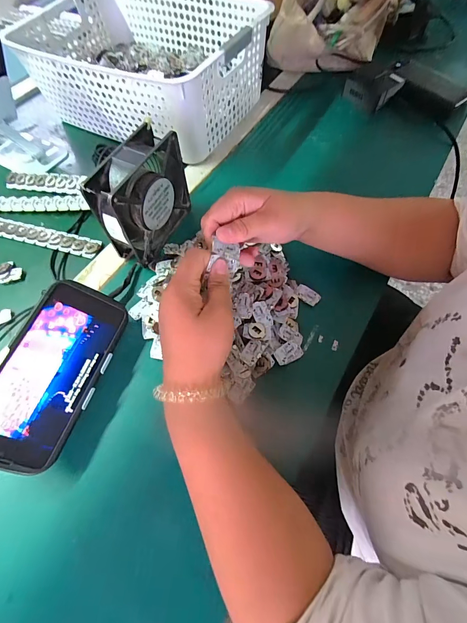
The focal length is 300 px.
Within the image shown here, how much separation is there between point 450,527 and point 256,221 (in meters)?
0.249

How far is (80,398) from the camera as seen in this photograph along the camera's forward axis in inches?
11.78

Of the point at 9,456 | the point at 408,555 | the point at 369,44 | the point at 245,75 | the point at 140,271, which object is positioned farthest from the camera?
the point at 369,44

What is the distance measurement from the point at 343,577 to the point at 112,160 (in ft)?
1.331

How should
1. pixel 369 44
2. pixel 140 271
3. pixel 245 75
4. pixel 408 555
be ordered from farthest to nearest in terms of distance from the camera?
pixel 369 44, pixel 245 75, pixel 140 271, pixel 408 555

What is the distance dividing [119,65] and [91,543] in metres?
0.730

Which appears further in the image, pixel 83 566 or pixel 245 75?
pixel 245 75

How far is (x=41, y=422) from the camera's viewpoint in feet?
0.922

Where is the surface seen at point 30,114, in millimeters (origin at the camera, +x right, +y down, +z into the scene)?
(-393, -382, 588)

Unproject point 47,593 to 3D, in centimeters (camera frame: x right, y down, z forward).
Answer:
(-15.6, 23.7, 25.9)

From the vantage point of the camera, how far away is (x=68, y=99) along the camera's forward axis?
486 millimetres

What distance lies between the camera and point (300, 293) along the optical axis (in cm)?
37.1

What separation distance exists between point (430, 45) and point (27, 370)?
933 millimetres

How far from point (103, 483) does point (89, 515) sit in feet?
0.090

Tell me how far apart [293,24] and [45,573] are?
783mm

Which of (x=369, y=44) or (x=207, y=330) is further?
(x=369, y=44)

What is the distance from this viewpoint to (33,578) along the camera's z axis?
262 mm

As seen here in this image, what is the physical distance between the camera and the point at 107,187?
0.318 metres

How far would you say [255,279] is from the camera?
0.352 meters

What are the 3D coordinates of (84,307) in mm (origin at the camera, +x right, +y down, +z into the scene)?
(-156, -4, 321)

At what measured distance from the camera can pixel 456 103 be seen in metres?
0.514

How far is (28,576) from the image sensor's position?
26.3cm
